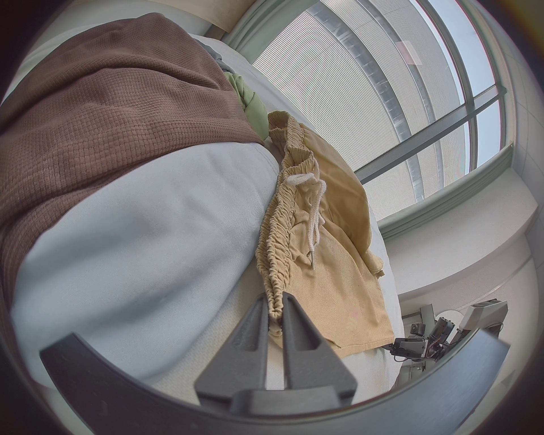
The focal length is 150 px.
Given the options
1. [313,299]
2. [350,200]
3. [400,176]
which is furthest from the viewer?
[400,176]

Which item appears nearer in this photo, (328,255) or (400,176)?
(328,255)

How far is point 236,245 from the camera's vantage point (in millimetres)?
92

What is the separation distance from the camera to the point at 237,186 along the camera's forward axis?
10.5 cm

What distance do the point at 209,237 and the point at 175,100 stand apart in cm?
9.9

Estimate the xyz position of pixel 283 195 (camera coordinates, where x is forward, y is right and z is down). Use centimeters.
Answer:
(13.4, 1.0, -2.1)

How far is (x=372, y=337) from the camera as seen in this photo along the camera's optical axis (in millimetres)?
195

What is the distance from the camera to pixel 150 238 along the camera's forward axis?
5.3cm

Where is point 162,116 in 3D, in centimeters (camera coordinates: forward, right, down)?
(6.3, -6.4, -5.9)

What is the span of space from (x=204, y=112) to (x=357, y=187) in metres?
0.247

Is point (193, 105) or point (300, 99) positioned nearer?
point (193, 105)

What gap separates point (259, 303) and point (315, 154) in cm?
19.6

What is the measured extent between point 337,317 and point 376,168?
4.922 feet

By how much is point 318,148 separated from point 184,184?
0.189 meters

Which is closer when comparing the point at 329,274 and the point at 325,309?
the point at 325,309

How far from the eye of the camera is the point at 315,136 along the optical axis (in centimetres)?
20.2

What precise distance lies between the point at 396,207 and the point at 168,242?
2.106m

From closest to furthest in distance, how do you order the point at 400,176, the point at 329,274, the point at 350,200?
the point at 329,274, the point at 350,200, the point at 400,176

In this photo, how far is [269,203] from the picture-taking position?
0.127 m

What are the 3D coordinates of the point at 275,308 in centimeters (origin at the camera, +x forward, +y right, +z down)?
(7.2, 0.2, 5.0)

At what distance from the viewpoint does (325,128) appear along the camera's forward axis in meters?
1.074

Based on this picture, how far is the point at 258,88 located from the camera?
38.0 cm

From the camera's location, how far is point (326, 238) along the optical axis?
204 millimetres
